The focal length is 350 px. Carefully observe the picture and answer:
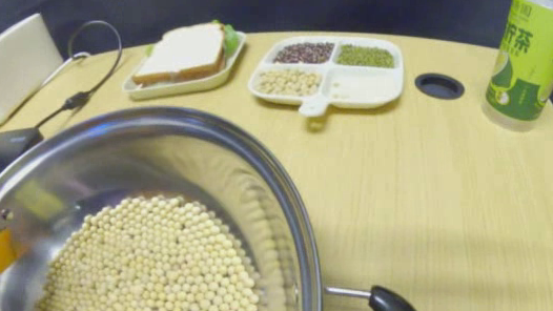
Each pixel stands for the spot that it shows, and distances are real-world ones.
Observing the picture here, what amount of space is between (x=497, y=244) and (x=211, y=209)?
19.8cm

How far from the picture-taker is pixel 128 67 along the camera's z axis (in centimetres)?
50.0

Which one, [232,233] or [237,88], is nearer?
[232,233]

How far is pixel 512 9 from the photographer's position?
21.4 cm

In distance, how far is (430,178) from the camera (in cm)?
24.4

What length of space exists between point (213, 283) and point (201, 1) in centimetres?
59.4

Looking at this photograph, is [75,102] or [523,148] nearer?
[523,148]

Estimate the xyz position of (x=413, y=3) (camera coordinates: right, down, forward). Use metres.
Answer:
(0.226, -0.319, 0.514)

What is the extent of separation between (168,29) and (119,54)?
16.1 cm

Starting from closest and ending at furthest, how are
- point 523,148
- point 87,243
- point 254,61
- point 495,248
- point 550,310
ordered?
point 550,310
point 495,248
point 87,243
point 523,148
point 254,61

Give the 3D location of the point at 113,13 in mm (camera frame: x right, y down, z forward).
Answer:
(-359, -359, 608)

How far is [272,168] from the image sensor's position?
153 millimetres

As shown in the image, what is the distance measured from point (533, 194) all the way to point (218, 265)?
248 millimetres

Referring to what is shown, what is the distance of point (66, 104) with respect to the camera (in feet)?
1.343

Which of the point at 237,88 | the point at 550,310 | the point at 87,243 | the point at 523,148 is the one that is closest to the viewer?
the point at 550,310

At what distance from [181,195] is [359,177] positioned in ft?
0.441

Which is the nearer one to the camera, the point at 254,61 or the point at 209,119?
the point at 209,119

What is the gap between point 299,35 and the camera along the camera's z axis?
1.626 ft

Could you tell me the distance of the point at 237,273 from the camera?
19.1cm

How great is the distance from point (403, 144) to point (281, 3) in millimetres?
439

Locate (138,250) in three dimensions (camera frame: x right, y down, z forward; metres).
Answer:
(-0.101, 0.072, 0.219)

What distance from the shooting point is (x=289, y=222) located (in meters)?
0.134

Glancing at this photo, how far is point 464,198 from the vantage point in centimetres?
22.3
